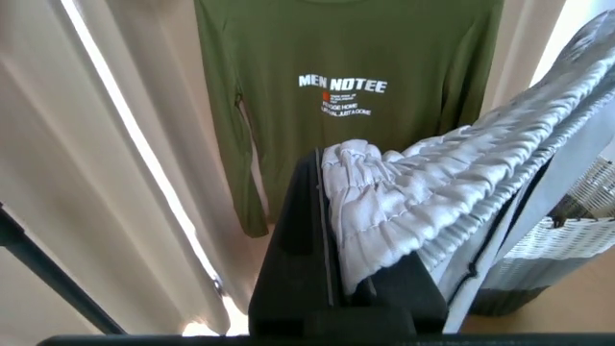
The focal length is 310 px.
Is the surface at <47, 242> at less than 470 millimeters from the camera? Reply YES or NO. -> NO.
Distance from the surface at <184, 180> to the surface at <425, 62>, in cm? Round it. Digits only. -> 51
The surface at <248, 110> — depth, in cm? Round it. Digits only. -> 62
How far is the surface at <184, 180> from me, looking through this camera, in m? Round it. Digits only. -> 0.67
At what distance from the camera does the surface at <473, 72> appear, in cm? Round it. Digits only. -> 44
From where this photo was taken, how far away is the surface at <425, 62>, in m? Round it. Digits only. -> 0.45
